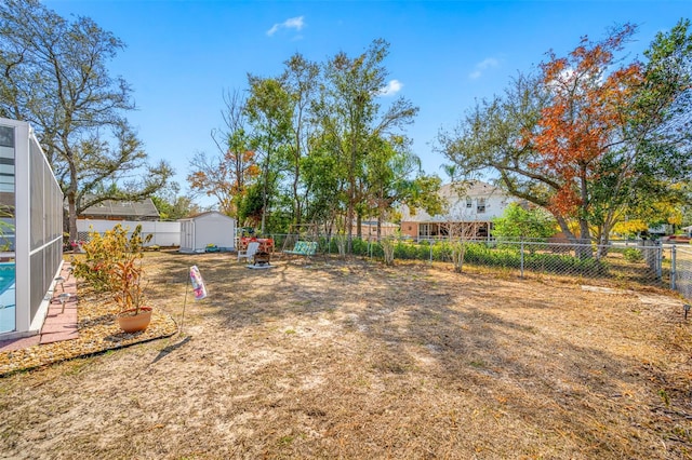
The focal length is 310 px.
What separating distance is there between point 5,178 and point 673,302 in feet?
37.9

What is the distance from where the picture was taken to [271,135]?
17.0 metres

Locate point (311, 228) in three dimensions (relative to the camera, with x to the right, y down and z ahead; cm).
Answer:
(-191, -9, 1722)

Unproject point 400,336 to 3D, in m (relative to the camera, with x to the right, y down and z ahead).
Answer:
(0.74, 1.44, 4.14)

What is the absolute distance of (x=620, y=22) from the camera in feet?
31.7

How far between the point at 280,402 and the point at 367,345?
1523 millimetres

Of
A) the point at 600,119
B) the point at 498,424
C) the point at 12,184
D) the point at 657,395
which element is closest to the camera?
the point at 498,424

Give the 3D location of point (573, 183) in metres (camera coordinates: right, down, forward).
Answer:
(8.32, -1.72, 11.20)

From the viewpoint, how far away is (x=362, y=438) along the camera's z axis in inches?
81.7

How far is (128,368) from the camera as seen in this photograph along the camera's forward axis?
123 inches

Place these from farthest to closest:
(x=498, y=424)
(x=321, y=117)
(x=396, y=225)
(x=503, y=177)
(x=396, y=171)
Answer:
(x=396, y=225)
(x=396, y=171)
(x=321, y=117)
(x=503, y=177)
(x=498, y=424)

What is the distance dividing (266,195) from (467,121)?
1186 cm

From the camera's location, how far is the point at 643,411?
7.90ft

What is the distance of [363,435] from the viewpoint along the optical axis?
6.91 feet

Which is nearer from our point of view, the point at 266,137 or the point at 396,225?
the point at 266,137

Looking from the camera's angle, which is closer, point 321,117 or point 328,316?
point 328,316

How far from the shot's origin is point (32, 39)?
13938 millimetres

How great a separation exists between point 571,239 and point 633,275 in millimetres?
2715

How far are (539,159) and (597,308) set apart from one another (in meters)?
7.82

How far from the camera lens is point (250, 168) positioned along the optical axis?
23.5 meters

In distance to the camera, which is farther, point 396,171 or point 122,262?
point 396,171

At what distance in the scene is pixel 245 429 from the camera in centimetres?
218

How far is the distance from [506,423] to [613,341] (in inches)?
112
